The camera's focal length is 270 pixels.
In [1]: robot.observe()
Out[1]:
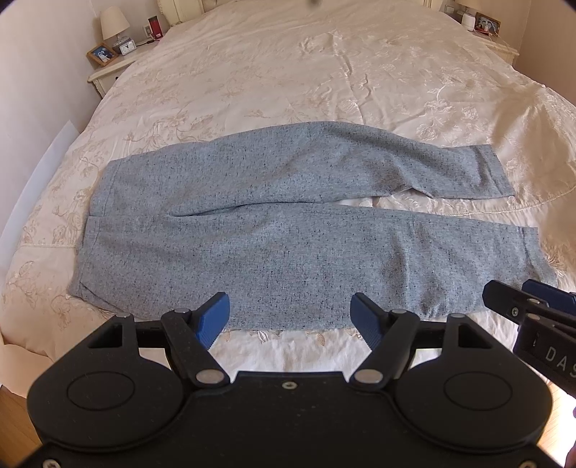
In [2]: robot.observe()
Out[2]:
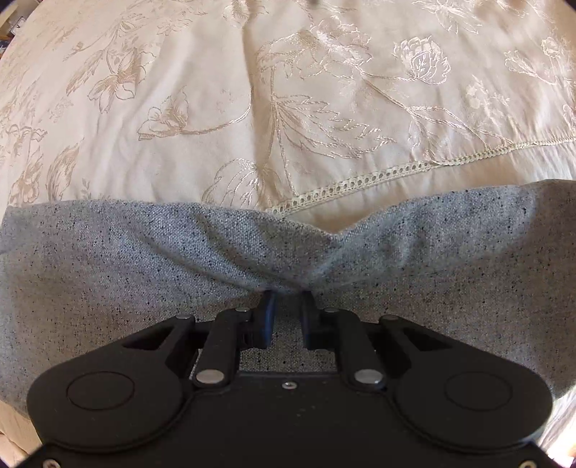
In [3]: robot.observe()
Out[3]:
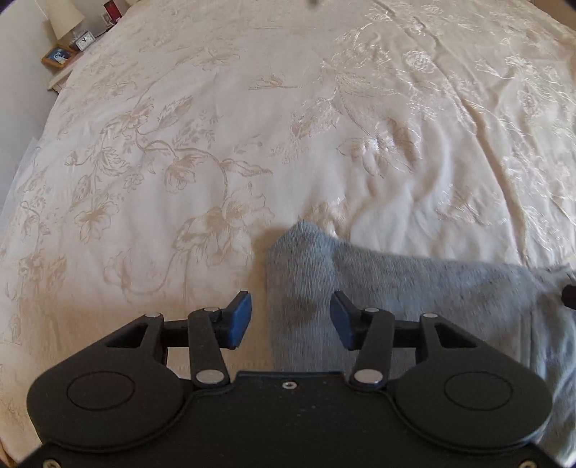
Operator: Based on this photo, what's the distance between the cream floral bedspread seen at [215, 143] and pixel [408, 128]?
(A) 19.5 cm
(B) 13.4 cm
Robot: (A) 19.5 cm
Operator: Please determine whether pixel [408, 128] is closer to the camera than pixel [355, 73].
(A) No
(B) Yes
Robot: (B) Yes
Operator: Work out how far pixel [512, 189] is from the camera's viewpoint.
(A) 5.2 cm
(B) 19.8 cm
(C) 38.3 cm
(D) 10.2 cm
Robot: (B) 19.8 cm
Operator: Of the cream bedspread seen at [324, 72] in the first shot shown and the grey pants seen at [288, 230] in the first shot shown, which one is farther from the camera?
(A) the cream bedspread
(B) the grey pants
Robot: (A) the cream bedspread
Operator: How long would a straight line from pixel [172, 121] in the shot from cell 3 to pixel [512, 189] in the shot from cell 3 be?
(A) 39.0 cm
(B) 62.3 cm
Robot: (A) 39.0 cm
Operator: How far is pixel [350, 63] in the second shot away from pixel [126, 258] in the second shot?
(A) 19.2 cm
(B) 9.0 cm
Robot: (A) 19.2 cm
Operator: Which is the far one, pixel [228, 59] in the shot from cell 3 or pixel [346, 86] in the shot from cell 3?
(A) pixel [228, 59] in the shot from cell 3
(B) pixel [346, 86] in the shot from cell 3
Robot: (A) pixel [228, 59] in the shot from cell 3
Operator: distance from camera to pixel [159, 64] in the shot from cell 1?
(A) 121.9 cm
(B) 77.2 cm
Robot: (B) 77.2 cm
